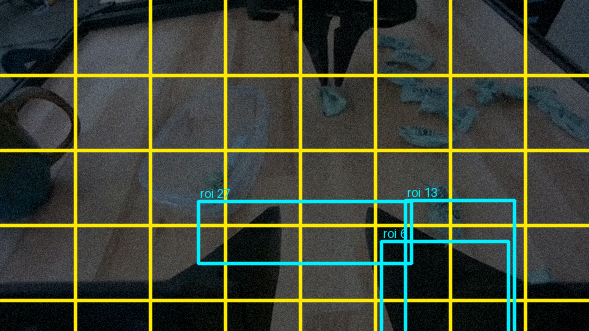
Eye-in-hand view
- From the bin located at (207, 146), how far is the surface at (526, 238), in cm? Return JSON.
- {"answer_cm": 31}
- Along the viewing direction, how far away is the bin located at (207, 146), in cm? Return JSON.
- {"answer_cm": 34}
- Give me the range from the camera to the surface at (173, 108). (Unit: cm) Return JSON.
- {"answer_cm": 39}
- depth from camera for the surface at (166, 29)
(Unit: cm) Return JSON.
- {"answer_cm": 55}
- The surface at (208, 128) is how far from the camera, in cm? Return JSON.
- {"answer_cm": 36}
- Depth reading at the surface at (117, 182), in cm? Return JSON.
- {"answer_cm": 32}
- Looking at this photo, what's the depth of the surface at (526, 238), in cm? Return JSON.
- {"answer_cm": 23}
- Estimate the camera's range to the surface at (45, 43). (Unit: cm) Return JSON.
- {"answer_cm": 53}
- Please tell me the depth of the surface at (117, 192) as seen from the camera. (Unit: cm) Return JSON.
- {"answer_cm": 31}
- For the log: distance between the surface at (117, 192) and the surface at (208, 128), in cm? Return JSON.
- {"answer_cm": 12}
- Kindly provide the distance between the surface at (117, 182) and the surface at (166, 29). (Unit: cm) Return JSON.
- {"answer_cm": 36}
